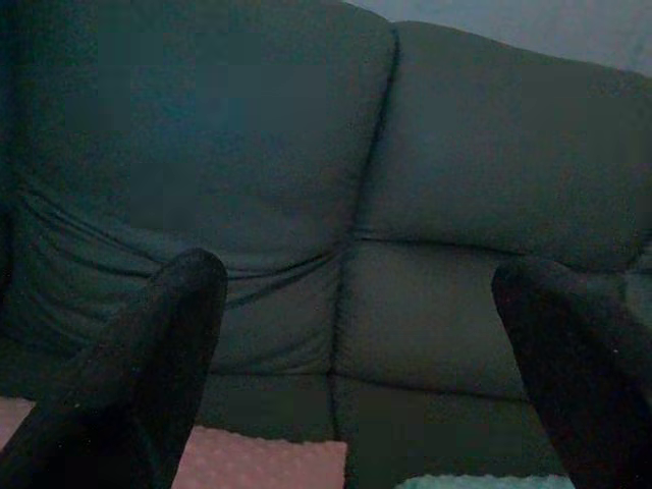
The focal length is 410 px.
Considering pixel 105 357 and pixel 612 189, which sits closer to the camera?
pixel 105 357

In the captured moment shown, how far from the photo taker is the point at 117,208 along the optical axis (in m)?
0.545

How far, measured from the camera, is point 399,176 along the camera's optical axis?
617 millimetres

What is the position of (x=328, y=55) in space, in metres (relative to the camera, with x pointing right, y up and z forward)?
(0.005, 0.252, 0.557)

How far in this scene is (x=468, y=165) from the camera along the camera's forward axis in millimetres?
606

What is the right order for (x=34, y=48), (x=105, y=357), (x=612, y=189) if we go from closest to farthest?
(x=105, y=357), (x=34, y=48), (x=612, y=189)

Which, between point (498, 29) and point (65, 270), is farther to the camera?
point (498, 29)

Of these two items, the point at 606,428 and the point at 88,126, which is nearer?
the point at 606,428

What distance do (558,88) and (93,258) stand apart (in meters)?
0.720

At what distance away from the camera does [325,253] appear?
63.6 cm

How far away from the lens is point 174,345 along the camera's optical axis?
71 mm

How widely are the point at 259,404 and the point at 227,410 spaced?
0.044 meters

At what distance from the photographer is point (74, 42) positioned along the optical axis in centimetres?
50.2

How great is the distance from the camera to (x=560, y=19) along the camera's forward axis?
0.723 meters

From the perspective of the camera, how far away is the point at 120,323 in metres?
0.068

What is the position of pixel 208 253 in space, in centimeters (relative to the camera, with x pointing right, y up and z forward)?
(-2.8, -0.3, 9.9)

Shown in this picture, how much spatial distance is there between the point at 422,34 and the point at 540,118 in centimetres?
21.7

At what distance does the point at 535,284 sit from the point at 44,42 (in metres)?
0.628

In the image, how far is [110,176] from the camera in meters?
0.534

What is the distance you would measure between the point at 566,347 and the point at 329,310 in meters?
0.583

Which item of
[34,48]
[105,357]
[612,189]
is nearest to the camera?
[105,357]

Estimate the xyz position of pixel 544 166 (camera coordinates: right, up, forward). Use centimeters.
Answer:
(32.9, 11.2, 61.3)

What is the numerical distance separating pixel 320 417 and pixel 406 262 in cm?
26.2
